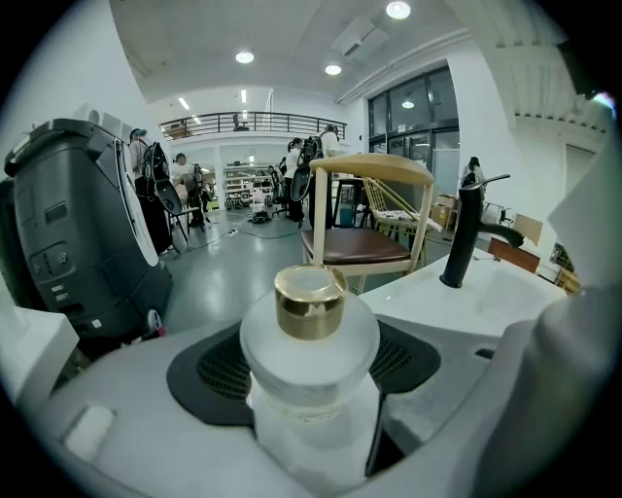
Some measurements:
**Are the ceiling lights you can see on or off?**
They are on.

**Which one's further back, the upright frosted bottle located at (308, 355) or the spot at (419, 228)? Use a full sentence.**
As for the upright frosted bottle located at (308, 355) and the spot at (419, 228), the farther away is the spot at (419, 228).

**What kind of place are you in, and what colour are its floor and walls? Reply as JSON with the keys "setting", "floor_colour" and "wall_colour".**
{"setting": "large indoor workspace", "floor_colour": "grey", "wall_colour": "white"}

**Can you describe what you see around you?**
I'm in a large white room with a grey floor, ceiling lights and a railed upper level. Close in front of me is a frosted container, with a wooden chair behind it, a white basin with a black faucet to the right, and a big dark machine to the left. Several people are standing further back, some of them with dark gear on their backs.

